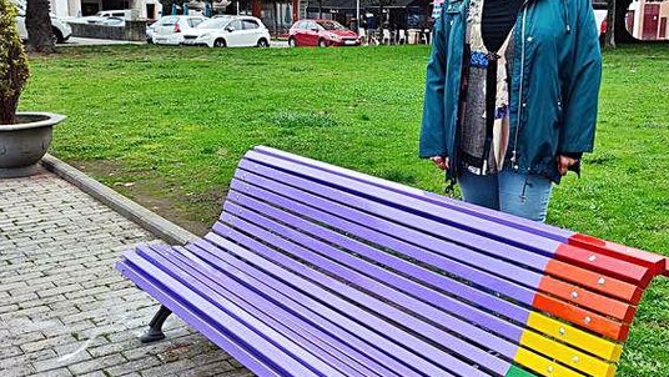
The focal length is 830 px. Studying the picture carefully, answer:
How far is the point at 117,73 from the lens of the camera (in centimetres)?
1950

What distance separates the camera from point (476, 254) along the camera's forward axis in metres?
2.95

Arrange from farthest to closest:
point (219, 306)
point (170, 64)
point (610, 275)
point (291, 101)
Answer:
point (170, 64) → point (291, 101) → point (219, 306) → point (610, 275)

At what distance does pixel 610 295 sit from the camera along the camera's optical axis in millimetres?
2484

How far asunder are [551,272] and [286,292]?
1434 millimetres

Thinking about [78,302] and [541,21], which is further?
[78,302]

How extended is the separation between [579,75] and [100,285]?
347cm

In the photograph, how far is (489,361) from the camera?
2.78 m

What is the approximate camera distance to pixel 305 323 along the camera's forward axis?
346cm

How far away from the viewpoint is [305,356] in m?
3.13

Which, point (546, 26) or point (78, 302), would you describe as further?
point (78, 302)

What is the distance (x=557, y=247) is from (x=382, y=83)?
13442 mm

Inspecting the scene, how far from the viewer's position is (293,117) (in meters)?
11.2

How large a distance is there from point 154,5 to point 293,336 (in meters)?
68.6

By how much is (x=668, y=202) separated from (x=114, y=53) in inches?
889

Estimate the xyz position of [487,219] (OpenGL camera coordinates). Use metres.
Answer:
(0.56, -0.11, -3.01)

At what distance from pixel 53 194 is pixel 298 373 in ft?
18.5

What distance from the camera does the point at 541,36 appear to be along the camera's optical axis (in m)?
3.18

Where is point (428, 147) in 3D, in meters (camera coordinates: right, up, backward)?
(0.42, 0.18, -3.68)

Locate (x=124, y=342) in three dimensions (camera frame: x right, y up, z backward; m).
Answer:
(-1.12, -0.82, -4.48)

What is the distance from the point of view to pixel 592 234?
18.4 ft

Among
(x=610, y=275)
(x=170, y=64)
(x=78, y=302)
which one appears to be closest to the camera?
(x=610, y=275)

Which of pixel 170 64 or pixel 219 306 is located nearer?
pixel 219 306
